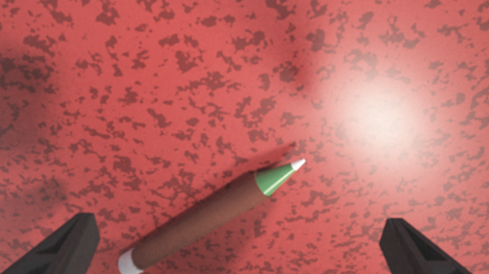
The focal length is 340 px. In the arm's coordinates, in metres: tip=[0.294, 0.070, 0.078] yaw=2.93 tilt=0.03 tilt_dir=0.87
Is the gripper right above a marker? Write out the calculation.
Marker: pixel (206, 219)
Where the gripper would land: (241, 143)
Gap right in the picture ≈ -0.013 m
Gap up in the picture ≈ -0.030 m
Picture right, in the arm's axes = (cos(yaw), sin(yaw)) = (cos(2.93), sin(2.93)) = (-0.978, 0.210)
Picture up, in the arm's axes = (-sin(yaw), cos(yaw)) = (-0.210, -0.978)
Move = gap right · picture right + gap up · picture up = -0.013 · (-0.978, 0.210) + (-0.030) · (-0.210, -0.978) = (0.019, 0.027) m
New position = tip + move = (0.294, 0.070) + (0.019, 0.027) = (0.313, 0.097) m
Length of the move = √(0.019² + 0.027²) = 0.033 m
Lined up (within 0.02 m)? 0.033 ≥ 0.02, so no
